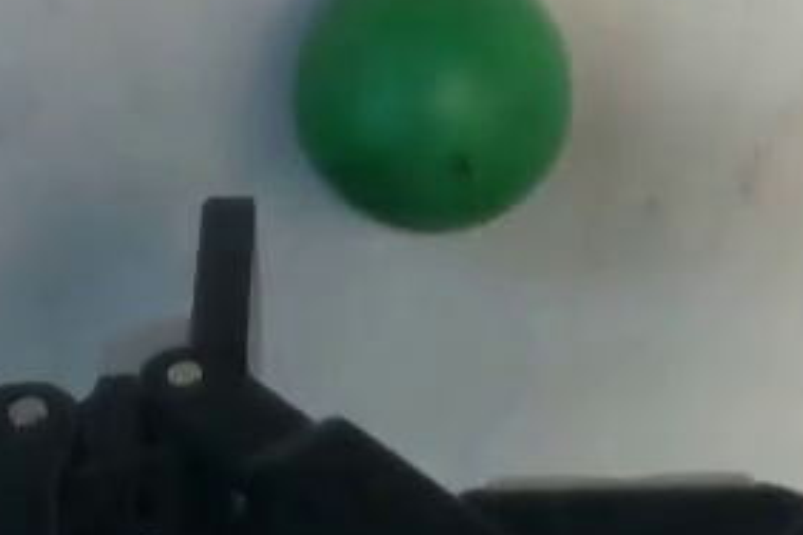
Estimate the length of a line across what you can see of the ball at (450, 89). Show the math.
True size ≈ 4.4 cm
Opposite edges: (294, 89), (570, 89)
Apparent size = 570 − 294 = 276 px
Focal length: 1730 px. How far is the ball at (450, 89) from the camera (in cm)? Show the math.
Distance = focal length × true size ÷ apparent size = 1730 × 4.4 ÷ 276 = 27.6 cm
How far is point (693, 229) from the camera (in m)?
0.319
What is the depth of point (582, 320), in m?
0.332
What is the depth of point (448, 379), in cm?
34.1
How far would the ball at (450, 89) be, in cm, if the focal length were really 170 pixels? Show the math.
Distance = focal length × true size ÷ apparent size = 170 × 4.4 ÷ 276 = 2.7 cm
